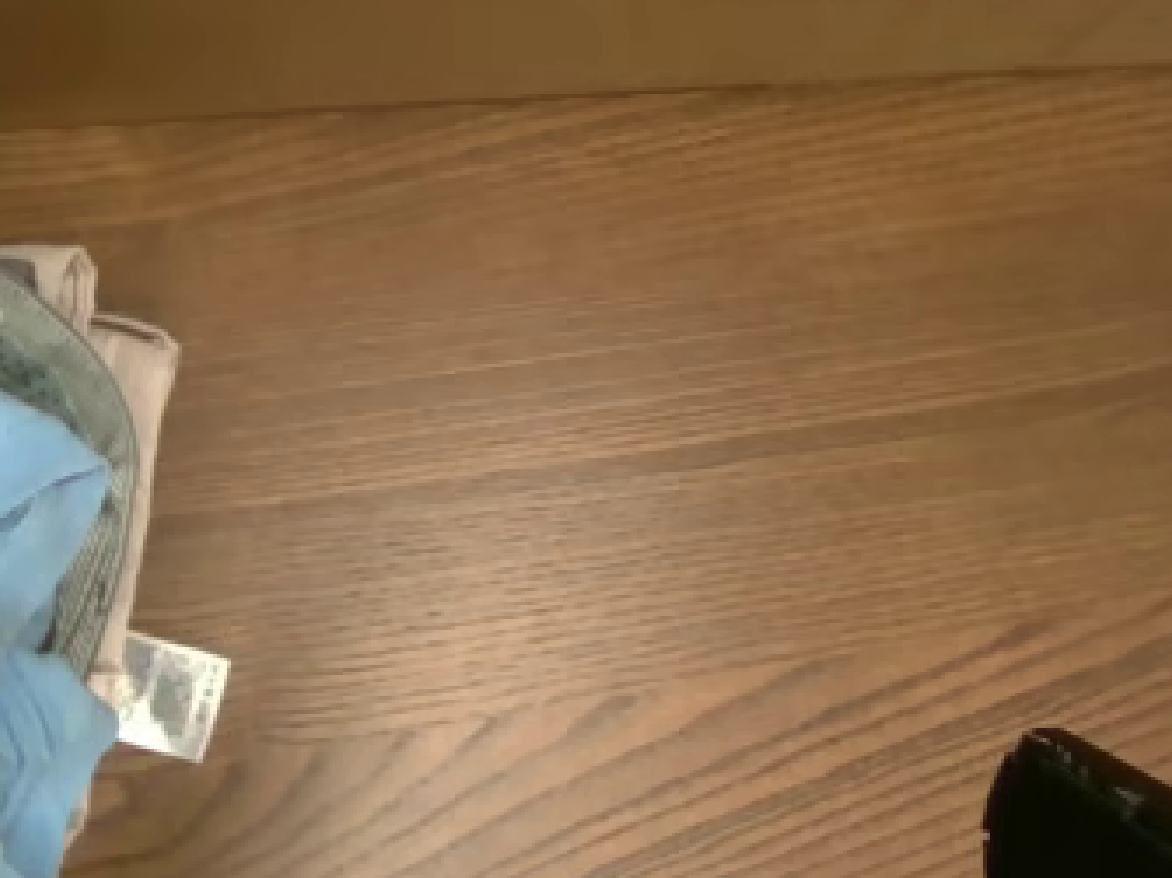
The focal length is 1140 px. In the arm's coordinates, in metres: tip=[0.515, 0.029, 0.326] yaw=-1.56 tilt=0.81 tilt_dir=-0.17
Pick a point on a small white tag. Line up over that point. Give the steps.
Small white tag: pixel (169, 683)
Going straight down, the gripper lands at: (273, 765)
Offset right in the picture ≈ -0.039 m
Offset up in the picture ≈ 0.027 m
Picture right, in the arm's axes = (cos(yaw), sin(yaw)) = (cos(-1.56), sin(-1.56)) = (0.011, -1.000)
Picture up, in the arm's axes = (-sin(yaw), cos(yaw)) = (1.000, 0.011)
Move = offset right · picture right + offset up · picture up = -0.039 · (0.011, -1.000) + 0.027 · (1.000, 0.011) = (0.027, 0.039) m
Target = tip + move = (0.515, 0.029) + (0.027, 0.039) = (0.542, 0.068) m
Distance to move = √(0.027² + 0.039²) = 0.047 m
Lined up already (within 0.02 m)? 0.047 ≥ 0.02, so no
